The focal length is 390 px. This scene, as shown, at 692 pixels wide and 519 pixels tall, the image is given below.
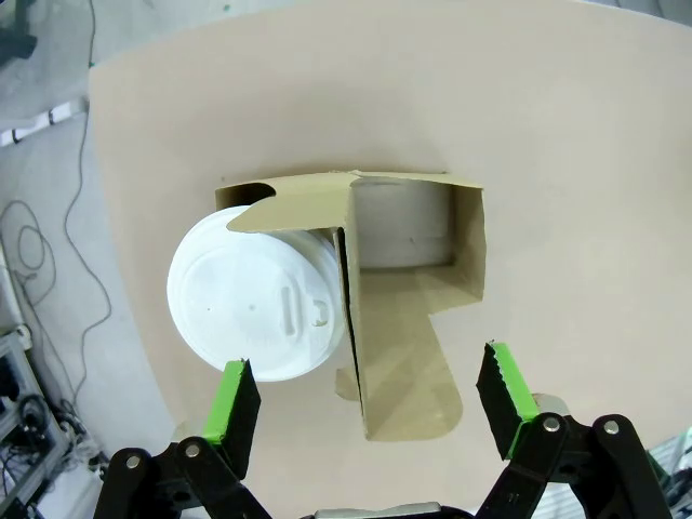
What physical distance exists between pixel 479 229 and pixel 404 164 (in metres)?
0.100

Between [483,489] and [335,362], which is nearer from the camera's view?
[335,362]

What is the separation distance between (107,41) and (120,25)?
0.263ft

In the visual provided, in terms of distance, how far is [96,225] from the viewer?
4.189 feet

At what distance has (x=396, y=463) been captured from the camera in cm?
41.1

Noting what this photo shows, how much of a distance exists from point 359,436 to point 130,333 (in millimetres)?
1309

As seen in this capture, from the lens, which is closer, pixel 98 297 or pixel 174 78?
pixel 174 78

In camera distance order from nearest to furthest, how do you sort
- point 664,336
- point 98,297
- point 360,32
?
1. point 360,32
2. point 664,336
3. point 98,297

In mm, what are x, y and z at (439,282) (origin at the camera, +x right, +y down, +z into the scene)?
(78, 15, 321)

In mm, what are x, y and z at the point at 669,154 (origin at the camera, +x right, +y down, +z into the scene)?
(363, -125, 319)

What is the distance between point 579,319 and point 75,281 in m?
1.658

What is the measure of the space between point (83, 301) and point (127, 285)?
1305 mm

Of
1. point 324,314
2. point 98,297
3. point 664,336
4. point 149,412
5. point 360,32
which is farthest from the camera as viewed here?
point 149,412

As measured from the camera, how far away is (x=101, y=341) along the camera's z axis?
1390 millimetres

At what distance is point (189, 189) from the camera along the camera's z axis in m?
0.337

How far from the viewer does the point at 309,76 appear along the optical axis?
1.022ft

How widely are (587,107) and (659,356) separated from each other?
1.069ft

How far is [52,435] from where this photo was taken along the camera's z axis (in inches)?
51.20

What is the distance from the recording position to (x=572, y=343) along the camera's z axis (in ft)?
1.225

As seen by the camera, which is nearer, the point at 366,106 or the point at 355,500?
the point at 366,106

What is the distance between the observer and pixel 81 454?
1.415 metres

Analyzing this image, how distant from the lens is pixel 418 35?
0.985ft

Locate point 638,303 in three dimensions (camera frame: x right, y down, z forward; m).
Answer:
(0.337, 0.044, 0.362)
